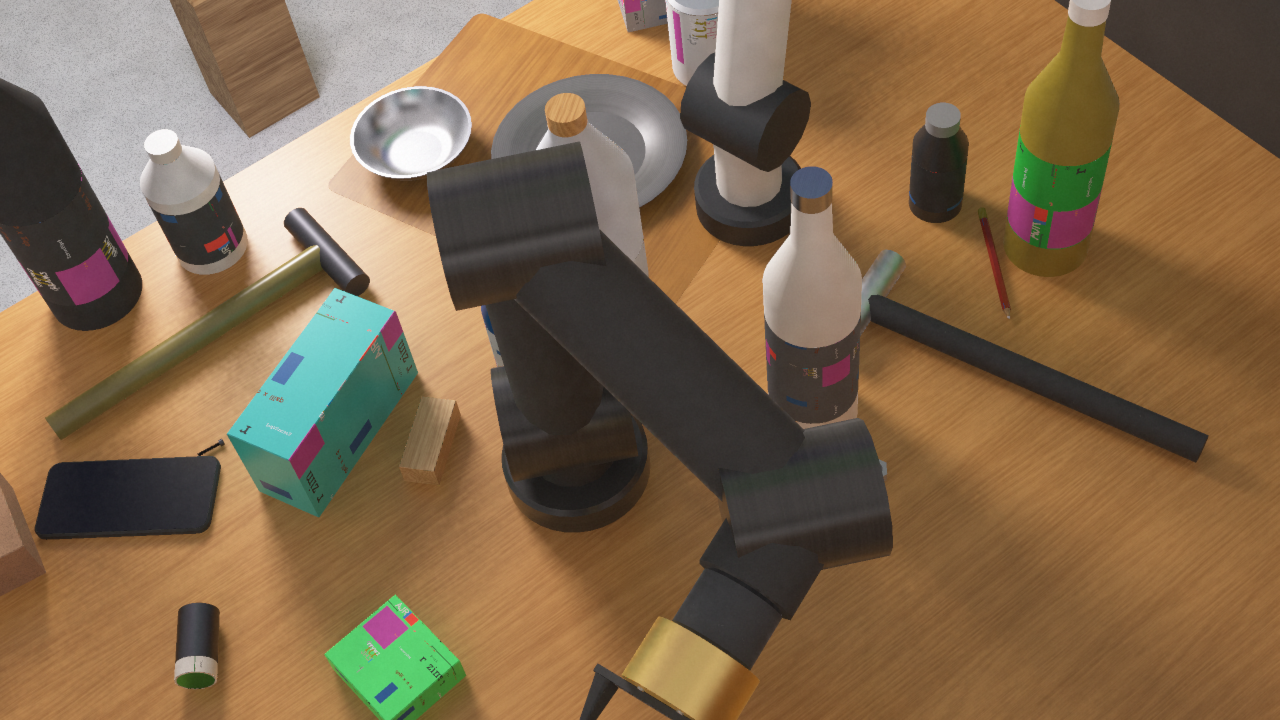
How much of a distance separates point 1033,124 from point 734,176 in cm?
27.4

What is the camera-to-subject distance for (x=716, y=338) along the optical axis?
1447 millimetres

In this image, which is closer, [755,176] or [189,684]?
[189,684]

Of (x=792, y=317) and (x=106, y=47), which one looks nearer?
(x=792, y=317)

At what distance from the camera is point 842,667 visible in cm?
125.8

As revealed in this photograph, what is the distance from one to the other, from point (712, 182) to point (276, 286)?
416 millimetres

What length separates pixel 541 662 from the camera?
4.213 feet

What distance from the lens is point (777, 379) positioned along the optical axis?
1.312 metres

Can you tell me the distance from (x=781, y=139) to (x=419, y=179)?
370mm

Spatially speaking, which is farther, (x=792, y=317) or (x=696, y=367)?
(x=792, y=317)

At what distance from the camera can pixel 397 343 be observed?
140.0cm

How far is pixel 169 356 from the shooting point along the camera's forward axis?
1465 mm

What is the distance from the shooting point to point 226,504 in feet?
4.576

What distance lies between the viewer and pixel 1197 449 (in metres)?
1.313

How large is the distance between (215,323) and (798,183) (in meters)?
0.608

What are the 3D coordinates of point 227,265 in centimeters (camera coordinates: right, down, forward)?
(-39.4, -9.0, 154.2)

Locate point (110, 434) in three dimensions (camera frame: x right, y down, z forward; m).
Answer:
(-0.474, 0.067, 1.448)

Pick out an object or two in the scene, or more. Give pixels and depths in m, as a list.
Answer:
- bottle (938, 165): 1.432 m
- bowl (411, 133): 1.617 m
